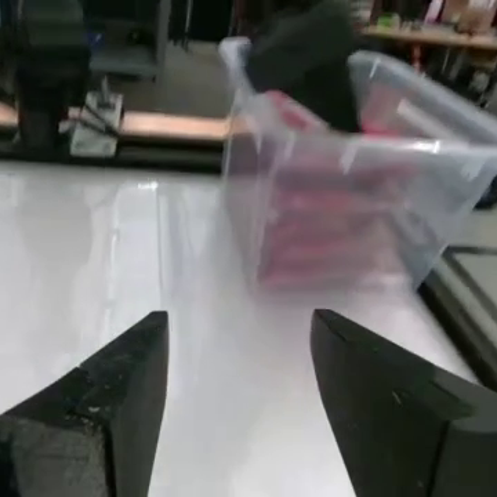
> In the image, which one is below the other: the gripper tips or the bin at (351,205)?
The gripper tips.
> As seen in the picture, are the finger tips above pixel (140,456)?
Yes.
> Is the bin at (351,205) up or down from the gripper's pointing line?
Down.
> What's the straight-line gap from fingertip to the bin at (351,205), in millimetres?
233 mm.
